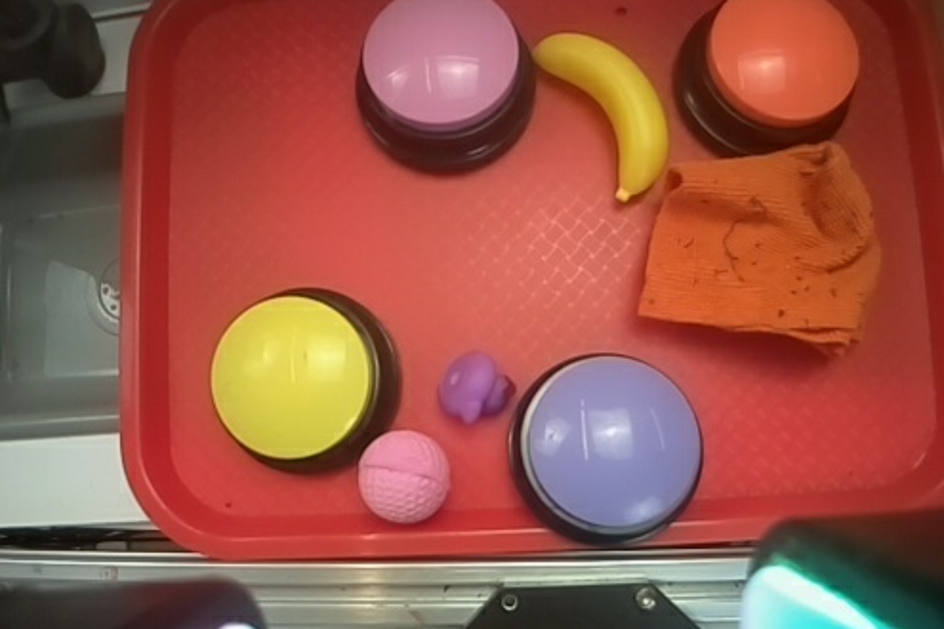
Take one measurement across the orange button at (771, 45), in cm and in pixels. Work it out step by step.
Actual span ≈ 7.2 cm
Opposite edges: (727, 1), (834, 109)
Apparent span = √((834 − 727)² + (109 − 1)²) = 152 px
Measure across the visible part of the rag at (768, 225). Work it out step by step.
Actual span ≈ 8.5 cm
Opposite edges: (751, 331), (781, 151)
Apparent span = √((781 − 751)² + (331 − 151)²) = 182 px
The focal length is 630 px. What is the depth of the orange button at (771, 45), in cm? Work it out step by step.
Depth = focal length × actual span ÷ apparent span = 630 × 7.2 ÷ 152 = 29.8 cm
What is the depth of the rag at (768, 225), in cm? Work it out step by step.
Depth = focal length × actual span ÷ apparent span = 630 × 8.5 ÷ 182 = 29.4 cm
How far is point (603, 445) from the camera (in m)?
0.262
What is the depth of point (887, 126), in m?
0.317
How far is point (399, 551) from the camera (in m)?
0.289
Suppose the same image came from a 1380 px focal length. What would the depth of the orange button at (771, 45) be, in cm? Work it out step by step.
Depth = focal length × actual span ÷ apparent span = 1380 × 7.2 ÷ 152 = 65.4 cm
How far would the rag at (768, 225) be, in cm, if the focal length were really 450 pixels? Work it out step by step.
Depth = focal length × actual span ÷ apparent span = 450 × 8.5 ÷ 182 = 21.0 cm
